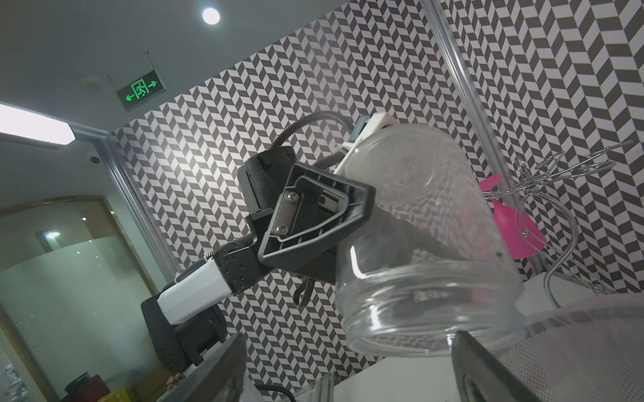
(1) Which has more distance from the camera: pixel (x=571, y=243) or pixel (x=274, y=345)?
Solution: Pixel (x=274, y=345) is further.
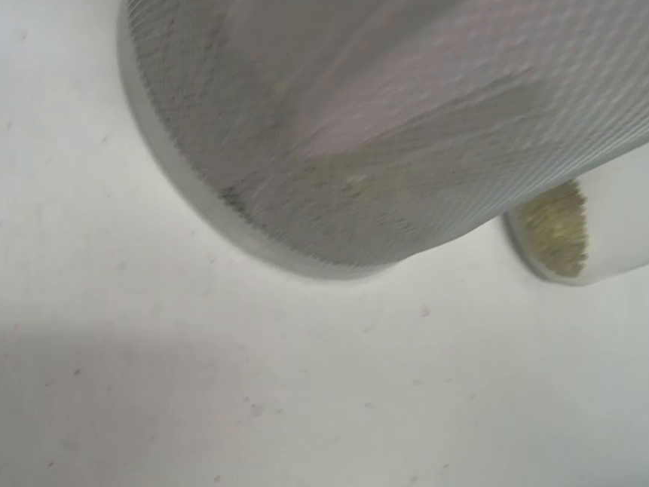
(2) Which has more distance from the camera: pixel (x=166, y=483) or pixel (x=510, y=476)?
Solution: Pixel (x=510, y=476) is further.
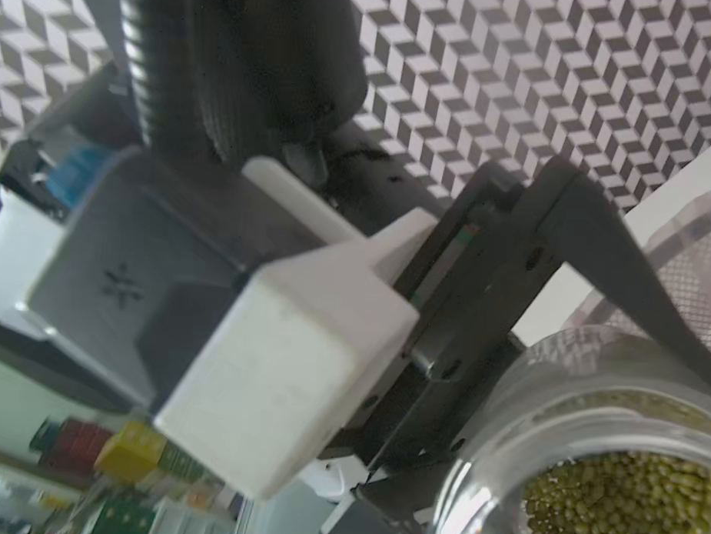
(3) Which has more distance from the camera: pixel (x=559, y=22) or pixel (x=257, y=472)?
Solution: Pixel (x=559, y=22) is further.
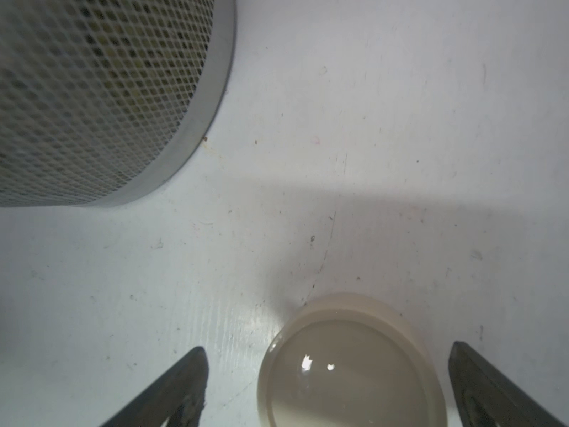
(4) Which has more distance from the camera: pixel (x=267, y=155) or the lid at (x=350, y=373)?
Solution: Pixel (x=267, y=155) is further.
